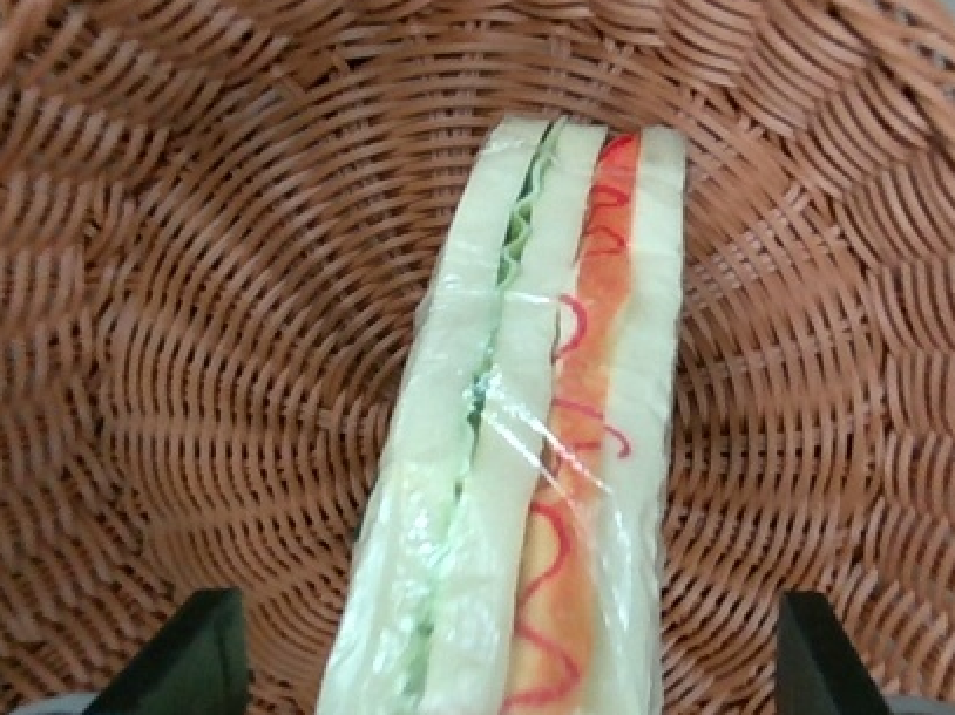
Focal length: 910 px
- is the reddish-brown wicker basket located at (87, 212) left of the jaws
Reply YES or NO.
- YES
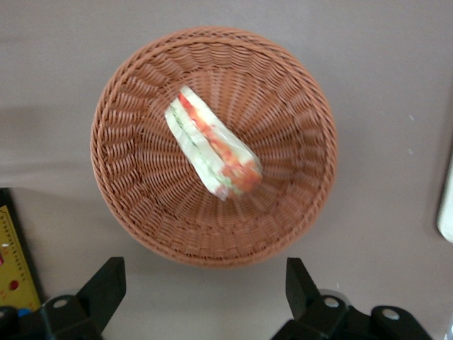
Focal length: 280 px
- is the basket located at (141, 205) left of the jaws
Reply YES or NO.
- YES
